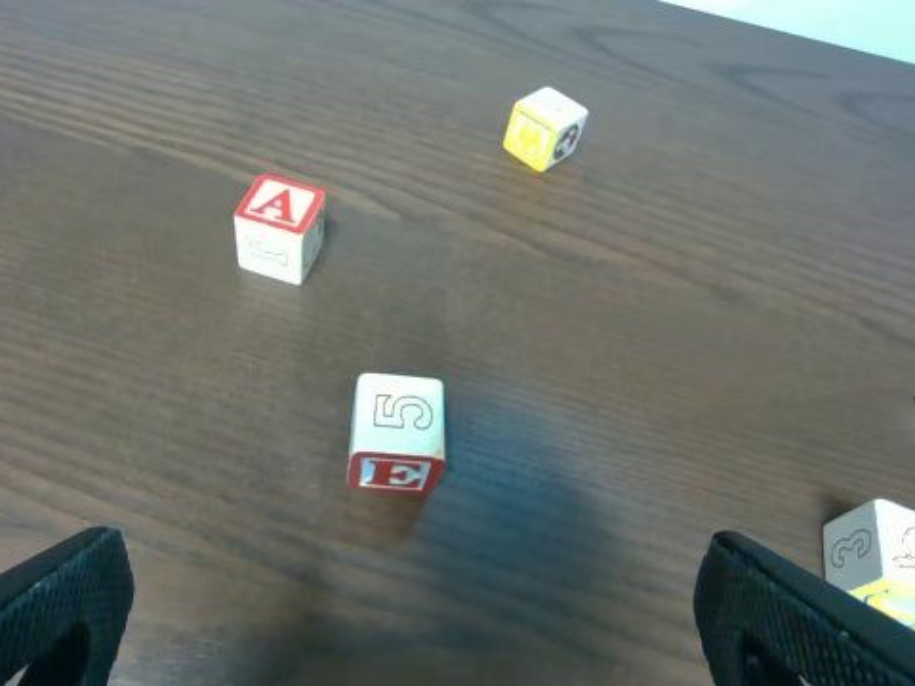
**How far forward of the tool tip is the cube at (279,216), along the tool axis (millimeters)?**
177 mm

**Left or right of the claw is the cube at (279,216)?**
left

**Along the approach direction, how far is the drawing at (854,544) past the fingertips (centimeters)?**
9.3 cm

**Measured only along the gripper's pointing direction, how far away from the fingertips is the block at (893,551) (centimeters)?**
8.2 cm

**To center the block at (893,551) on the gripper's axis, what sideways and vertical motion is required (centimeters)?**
16.2 cm right; 7.9 cm down

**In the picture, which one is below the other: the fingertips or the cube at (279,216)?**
the fingertips

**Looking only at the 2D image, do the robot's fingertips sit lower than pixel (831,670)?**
no

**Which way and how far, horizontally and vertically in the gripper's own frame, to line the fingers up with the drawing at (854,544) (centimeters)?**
15.9 cm right; 8.7 cm down

